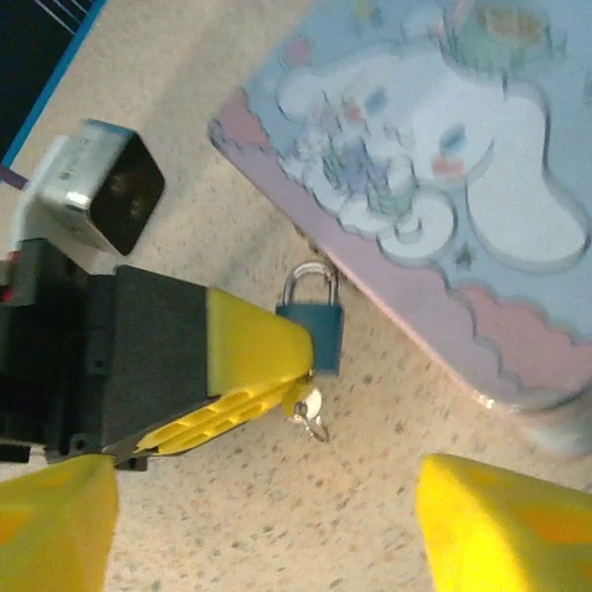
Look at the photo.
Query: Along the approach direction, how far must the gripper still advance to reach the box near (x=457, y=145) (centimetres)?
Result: 7.1
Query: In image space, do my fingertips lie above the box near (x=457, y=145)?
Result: no
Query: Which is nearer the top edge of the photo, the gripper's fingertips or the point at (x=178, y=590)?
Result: the gripper's fingertips
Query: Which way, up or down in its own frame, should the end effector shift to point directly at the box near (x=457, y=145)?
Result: up
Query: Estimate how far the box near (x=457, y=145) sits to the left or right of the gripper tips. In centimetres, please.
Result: 5.3 right
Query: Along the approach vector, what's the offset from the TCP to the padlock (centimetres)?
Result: 8.5
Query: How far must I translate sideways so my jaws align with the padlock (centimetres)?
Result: 2.0 right
